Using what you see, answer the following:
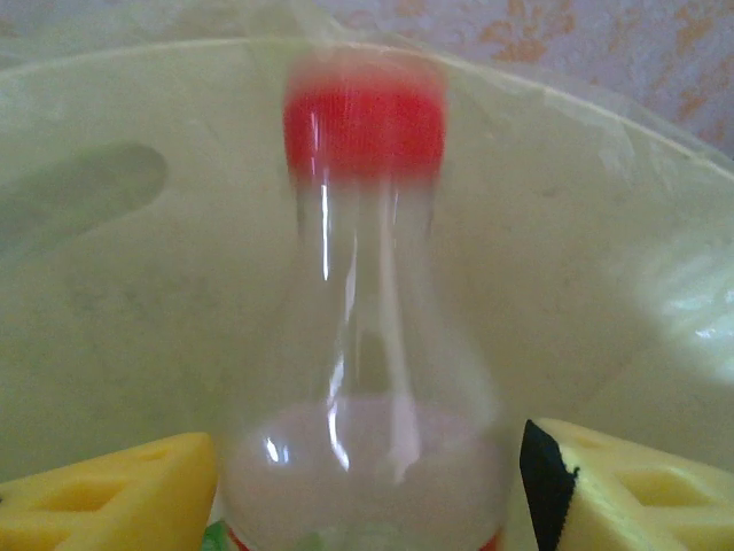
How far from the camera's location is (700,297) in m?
0.14

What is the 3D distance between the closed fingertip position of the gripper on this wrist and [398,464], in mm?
13

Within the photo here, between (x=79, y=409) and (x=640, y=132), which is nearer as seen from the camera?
(x=640, y=132)

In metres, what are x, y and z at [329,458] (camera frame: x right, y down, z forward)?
(-0.007, 0.041, 0.102)

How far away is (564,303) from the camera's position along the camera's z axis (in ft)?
0.57

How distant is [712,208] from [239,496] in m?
0.15

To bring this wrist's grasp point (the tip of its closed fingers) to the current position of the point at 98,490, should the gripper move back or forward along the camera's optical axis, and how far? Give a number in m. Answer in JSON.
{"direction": "back", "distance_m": 0.022}

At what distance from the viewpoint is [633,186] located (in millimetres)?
139

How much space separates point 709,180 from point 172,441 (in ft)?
0.49

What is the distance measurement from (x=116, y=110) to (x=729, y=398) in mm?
198

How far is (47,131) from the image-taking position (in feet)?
0.40

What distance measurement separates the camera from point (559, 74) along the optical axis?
248mm

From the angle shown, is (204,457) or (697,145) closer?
(204,457)

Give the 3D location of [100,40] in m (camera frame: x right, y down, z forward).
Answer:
(-0.081, -0.073, 0.138)

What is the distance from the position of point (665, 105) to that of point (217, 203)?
33.6 centimetres

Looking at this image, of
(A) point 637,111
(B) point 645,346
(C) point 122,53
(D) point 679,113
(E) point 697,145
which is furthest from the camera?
(E) point 697,145

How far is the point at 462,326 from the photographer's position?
19.9 cm

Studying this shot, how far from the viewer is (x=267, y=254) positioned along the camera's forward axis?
191 mm

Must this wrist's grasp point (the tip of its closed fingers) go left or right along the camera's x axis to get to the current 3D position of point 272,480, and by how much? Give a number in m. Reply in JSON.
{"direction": "left", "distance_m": 0.021}

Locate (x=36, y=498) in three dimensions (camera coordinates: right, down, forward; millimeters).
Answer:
(-49, 33, 67)

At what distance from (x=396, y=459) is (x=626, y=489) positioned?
5.0 centimetres

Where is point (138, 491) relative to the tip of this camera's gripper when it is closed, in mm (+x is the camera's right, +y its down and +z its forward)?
(-35, -2, -26)

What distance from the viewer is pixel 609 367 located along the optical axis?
169mm

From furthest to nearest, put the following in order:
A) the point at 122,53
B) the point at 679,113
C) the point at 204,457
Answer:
1. the point at 679,113
2. the point at 122,53
3. the point at 204,457

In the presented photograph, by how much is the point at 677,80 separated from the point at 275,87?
308 millimetres

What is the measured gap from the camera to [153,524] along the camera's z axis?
0.07m

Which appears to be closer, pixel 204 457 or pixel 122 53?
pixel 204 457
